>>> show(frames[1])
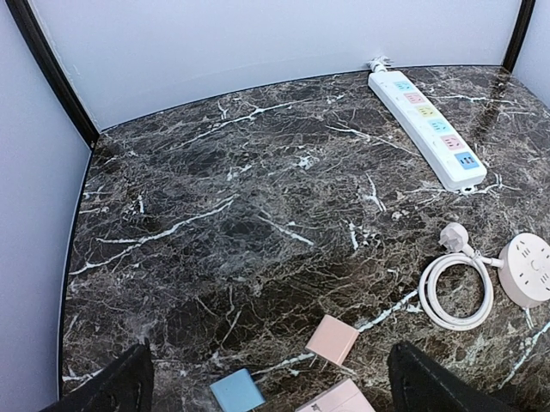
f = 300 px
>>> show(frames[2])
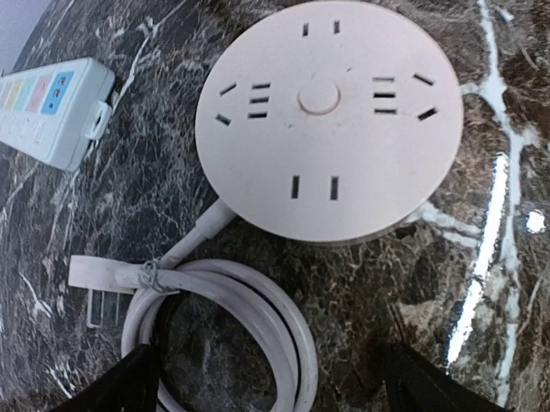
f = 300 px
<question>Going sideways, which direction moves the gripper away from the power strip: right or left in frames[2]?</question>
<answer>right</answer>
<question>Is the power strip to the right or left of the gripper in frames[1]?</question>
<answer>right</answer>
